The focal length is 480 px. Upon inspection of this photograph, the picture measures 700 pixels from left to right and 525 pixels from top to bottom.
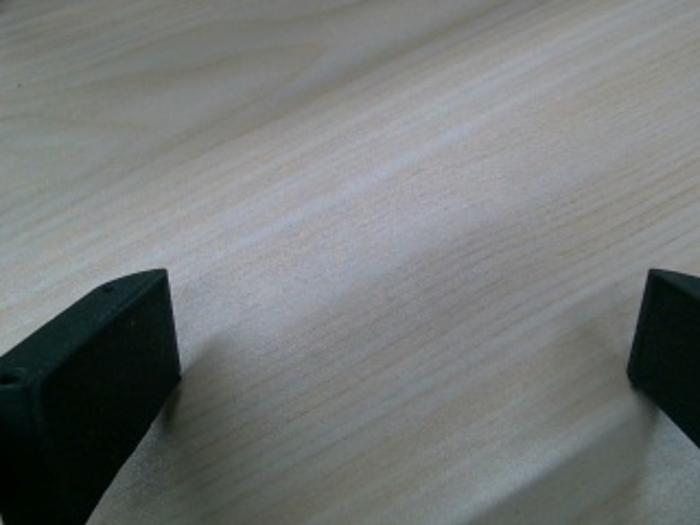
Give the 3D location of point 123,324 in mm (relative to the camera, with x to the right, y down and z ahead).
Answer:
(-37, 10, 78)

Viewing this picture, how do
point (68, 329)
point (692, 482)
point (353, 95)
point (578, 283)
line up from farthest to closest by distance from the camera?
point (353, 95)
point (578, 283)
point (692, 482)
point (68, 329)

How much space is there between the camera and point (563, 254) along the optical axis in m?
0.132

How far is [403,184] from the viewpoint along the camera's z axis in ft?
0.479

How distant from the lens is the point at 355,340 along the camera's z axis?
0.123 metres

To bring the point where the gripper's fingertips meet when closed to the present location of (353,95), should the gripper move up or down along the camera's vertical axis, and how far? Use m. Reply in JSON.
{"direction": "up", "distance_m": 0.064}

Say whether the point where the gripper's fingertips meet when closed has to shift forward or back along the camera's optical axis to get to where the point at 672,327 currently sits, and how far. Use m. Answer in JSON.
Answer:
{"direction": "back", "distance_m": 0.031}

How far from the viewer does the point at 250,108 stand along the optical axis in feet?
0.521

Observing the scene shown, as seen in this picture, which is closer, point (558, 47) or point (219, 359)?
point (219, 359)

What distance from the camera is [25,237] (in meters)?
0.142

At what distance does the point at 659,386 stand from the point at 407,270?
6.5cm

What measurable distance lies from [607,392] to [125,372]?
108mm

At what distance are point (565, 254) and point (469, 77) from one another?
0.074m

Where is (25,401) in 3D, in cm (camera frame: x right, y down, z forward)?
(-4.0, 1.7, 5.9)

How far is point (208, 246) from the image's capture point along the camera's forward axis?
0.137 meters

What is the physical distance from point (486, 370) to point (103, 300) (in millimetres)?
88

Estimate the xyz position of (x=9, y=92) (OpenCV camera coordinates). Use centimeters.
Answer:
(-12.1, -6.0, 17.0)

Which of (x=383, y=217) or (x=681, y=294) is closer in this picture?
(x=681, y=294)

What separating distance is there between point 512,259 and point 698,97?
95 mm

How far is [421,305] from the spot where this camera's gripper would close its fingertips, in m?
0.016

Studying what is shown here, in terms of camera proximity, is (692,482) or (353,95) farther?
(353,95)

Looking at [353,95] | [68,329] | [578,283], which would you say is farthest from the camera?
[353,95]

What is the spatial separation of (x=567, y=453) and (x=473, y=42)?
0.463 feet

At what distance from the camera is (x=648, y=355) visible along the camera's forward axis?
0.295 feet

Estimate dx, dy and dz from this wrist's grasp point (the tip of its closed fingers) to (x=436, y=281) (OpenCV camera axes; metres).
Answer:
(0.012, -0.002, 0.017)

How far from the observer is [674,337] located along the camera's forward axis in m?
0.082

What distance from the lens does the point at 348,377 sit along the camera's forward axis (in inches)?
4.70
